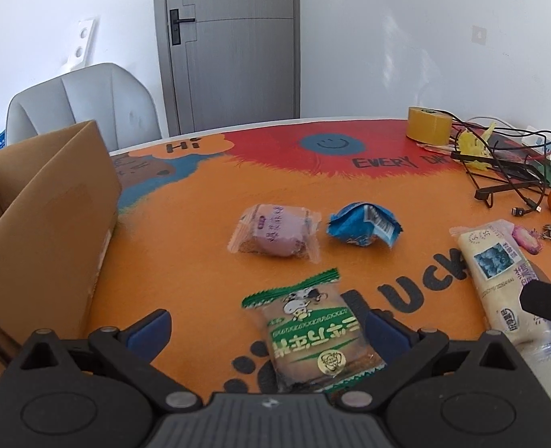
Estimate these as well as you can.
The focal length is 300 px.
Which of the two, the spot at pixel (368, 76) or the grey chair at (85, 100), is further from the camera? The spot at pixel (368, 76) lies farther out.
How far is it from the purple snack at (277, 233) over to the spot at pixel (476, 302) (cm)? The distance is about 15.4 centimetres.
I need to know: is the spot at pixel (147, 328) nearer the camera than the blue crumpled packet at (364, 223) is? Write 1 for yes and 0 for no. 1
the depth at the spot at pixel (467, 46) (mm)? It's 612 millimetres away.
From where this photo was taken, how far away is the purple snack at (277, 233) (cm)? Somewhere near 20.7 centimetres.
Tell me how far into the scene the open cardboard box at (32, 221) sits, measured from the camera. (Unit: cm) The depth is 11.3 centimetres.
